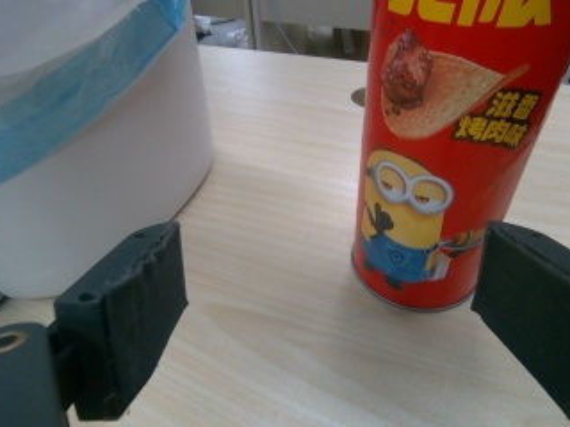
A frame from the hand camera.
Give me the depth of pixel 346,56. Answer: 191.1 centimetres
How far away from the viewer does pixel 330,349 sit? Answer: 17.8 centimetres
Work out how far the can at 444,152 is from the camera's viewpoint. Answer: 13.1 centimetres
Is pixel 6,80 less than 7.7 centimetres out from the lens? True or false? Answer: False
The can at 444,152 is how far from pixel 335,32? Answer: 198.9 centimetres
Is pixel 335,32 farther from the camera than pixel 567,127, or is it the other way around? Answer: Pixel 335,32
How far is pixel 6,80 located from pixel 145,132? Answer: 7.5 centimetres
